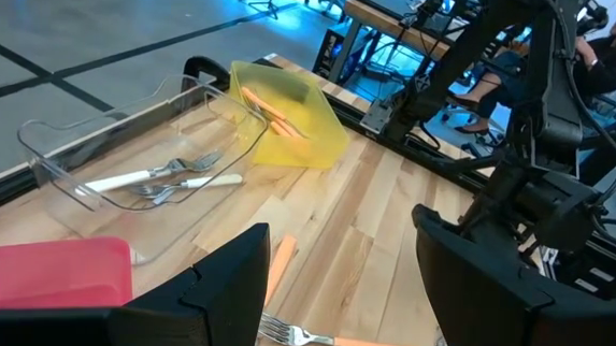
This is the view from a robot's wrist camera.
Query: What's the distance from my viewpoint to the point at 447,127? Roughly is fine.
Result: 3171 mm
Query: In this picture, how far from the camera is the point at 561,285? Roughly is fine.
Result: 66 mm
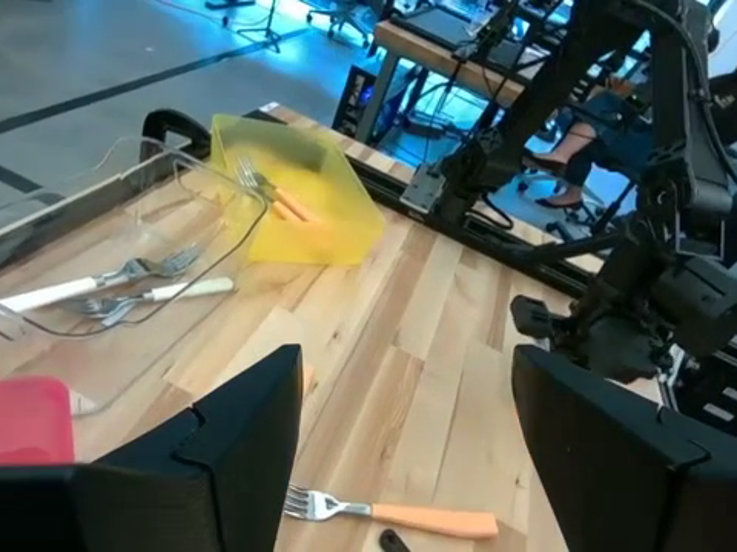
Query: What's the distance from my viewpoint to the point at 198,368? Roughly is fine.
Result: 447 mm
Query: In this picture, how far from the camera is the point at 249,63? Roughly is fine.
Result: 3479 mm
